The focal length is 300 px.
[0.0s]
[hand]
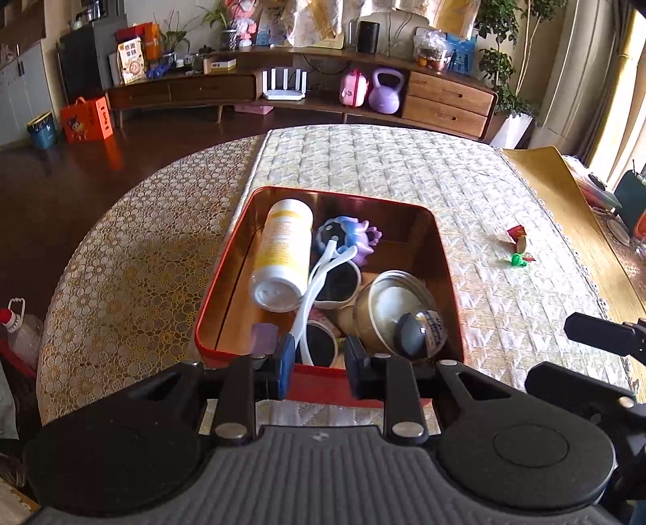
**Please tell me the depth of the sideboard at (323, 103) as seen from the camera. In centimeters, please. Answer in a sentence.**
The sideboard at (323, 103) sits about 154.9 cm away.

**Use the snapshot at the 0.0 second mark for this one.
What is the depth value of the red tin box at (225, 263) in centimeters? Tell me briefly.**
About 22.8 cm.

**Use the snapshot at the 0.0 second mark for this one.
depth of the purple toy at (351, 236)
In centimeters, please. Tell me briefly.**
Close to 26.2 cm.

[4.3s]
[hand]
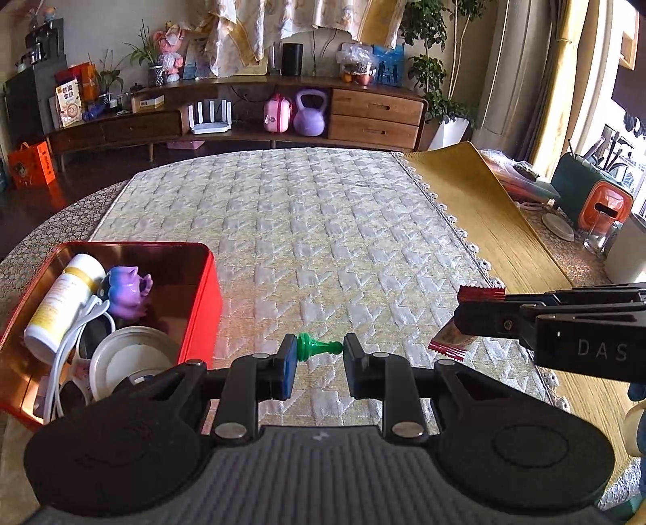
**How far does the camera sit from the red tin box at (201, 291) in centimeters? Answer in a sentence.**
The camera is 20.9 cm from the red tin box at (201, 291).

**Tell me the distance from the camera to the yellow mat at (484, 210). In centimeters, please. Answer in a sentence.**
I'd estimate 46.5 cm.

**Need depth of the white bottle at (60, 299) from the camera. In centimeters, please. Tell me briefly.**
Maybe 17.9 cm.

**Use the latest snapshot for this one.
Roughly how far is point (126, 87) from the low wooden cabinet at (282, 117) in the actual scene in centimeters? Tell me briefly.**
Close to 119.2 cm.

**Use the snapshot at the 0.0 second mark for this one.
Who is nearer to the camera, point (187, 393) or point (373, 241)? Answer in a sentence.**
That's point (187, 393).

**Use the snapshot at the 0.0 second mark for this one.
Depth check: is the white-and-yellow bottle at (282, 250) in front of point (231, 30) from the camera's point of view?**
Yes.

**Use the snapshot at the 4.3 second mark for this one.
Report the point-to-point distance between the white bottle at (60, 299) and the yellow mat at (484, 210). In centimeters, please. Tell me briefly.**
59.0 cm

